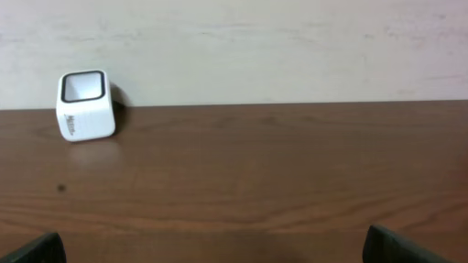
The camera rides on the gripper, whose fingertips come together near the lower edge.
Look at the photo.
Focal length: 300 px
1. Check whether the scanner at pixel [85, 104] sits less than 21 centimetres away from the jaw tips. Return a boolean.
false
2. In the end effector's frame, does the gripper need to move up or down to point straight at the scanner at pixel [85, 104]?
down
